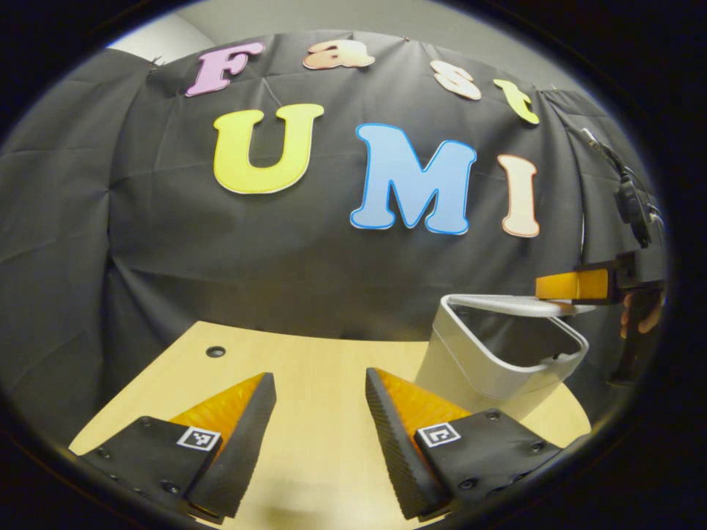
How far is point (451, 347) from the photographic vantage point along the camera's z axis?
26.9 centimetres

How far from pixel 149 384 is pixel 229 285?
0.423 meters

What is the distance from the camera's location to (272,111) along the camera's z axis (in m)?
0.570

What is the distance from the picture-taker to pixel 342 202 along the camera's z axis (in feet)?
2.102

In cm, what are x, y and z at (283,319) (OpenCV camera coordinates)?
(-21.4, 19.6, 69.4)

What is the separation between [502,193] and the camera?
0.680 m

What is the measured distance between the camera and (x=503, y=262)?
726mm

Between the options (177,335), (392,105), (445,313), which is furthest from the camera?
(177,335)

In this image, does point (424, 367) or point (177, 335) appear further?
point (177, 335)

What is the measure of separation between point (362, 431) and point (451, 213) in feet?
2.258

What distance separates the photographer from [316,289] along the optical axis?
683mm

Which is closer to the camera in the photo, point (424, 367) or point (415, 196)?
point (424, 367)

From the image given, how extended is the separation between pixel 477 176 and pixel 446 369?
691 mm

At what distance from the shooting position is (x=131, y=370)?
2.103ft

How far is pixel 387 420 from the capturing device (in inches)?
3.63

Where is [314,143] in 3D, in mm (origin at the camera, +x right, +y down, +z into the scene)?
(-101, -408, 601)

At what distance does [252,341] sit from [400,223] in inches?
23.22

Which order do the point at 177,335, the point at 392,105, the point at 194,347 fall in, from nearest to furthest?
the point at 194,347
the point at 392,105
the point at 177,335

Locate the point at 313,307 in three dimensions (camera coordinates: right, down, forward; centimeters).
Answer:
(-11.9, 14.6, 69.4)

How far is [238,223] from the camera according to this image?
62.2 cm

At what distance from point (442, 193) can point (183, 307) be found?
96.3 cm

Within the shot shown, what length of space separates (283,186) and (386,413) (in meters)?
0.659

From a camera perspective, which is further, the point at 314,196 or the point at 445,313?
the point at 314,196
